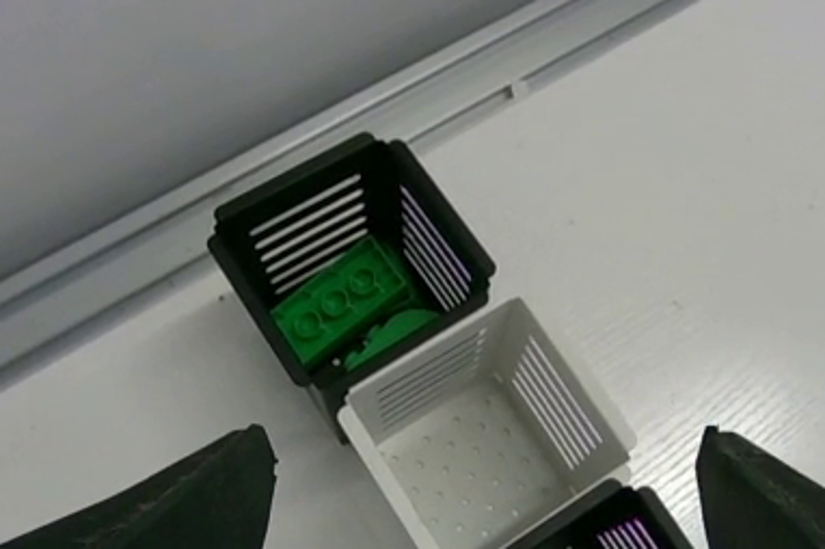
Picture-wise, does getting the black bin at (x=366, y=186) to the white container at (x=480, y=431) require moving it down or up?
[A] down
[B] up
[A]
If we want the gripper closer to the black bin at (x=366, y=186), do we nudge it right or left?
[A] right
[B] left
[B]
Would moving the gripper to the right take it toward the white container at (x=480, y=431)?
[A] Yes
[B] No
[B]
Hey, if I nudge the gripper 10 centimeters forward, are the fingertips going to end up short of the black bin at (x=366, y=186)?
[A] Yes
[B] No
[A]
